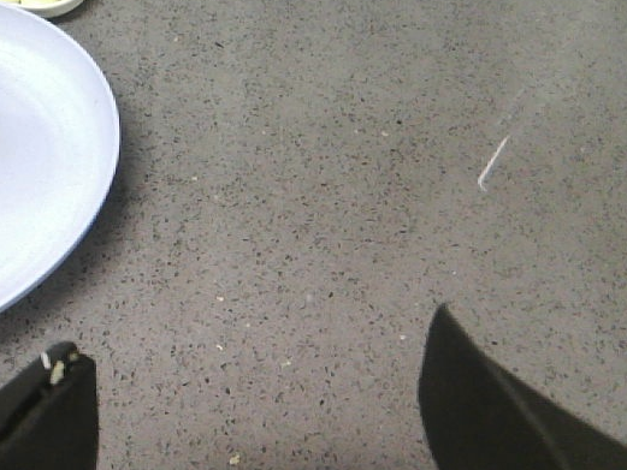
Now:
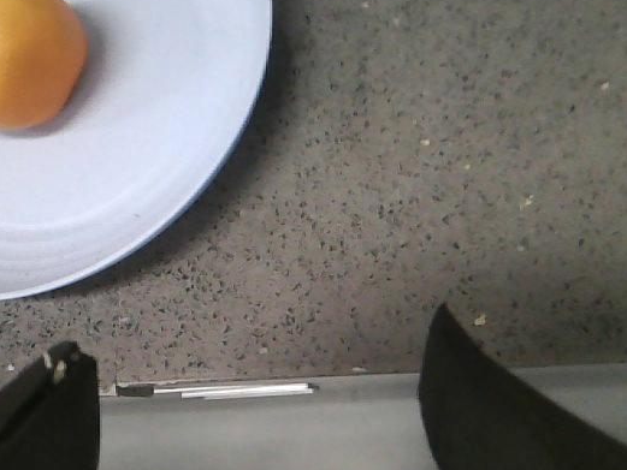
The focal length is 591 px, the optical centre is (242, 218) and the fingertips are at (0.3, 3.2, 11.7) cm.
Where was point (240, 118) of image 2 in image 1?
[66, 245]
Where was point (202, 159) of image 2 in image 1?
[22, 274]
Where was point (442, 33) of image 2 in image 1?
[248, 215]
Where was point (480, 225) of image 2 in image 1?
[249, 376]
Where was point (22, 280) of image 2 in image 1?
out of view
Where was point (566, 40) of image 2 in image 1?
[334, 242]
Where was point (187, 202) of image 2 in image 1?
out of view
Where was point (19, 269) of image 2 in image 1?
out of view
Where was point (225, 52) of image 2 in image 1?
[68, 186]
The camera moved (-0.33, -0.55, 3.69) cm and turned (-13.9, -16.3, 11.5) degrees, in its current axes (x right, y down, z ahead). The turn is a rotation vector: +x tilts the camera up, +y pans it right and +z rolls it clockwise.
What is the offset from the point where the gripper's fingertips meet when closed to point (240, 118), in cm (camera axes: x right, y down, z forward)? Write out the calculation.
Match in image 1: (66, 245)
Lens distortion: small
Corrected for the turn = (66, 245) rotated by (13.9, 16.3, -11.5) degrees = (232, 119)
Parallax in x = 232 - 240 = -8 px, too small to triangulate
Depth ≈ 22.8 cm
Right of the camera = (x - centre x) × depth / focal length = (240 - 242) × 22.8 / 591 = -0.1 cm
Down from the camera = (y - centre y) × depth / focal length = (118 - 218) × 22.8 / 591 = -3.9 cm
Offset = (right, down, depth) - fingertips = (-0.1, -3.9, 22.8) - (0.3, 3.2, 11.7) = (-0.4, -7.1, 11.1) cm
Is that point where the fingertips would close? no
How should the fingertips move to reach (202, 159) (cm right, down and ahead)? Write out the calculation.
Match in image 1: (22, 274)
Lens distortion: small
Corrected for the turn = (22, 274) rotated by (13.9, 16.3, -11.5) degrees = (200, 155)
Parallax in y = 155 - 159 = -4 px, too small to triangulate
Depth ≈ 24.3 cm
Right of the camera = (x - centre x) × depth / focal length = (202 - 242) × 24.3 / 591 = -1.6 cm
Down from the camera = (y - centre y) × depth / focal length = (159 - 218) × 24.3 / 591 = -2.4 cm
Offset = (right, down, depth) - fingertips = (-1.6, -2.4, 24.3) - (0.3, 3.2, 11.7) = (-1.9, -5.6, 12.6) cm
Is that point where the fingertips would close? no
